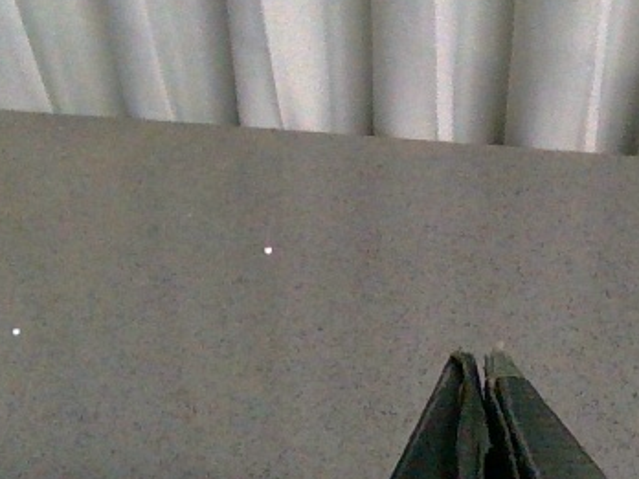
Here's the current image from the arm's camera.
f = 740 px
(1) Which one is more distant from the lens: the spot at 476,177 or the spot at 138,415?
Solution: The spot at 476,177 is further away.
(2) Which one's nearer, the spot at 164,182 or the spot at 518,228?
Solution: It looks like the spot at 518,228 is nearer.
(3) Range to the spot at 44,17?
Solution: About 73 centimetres from the camera.
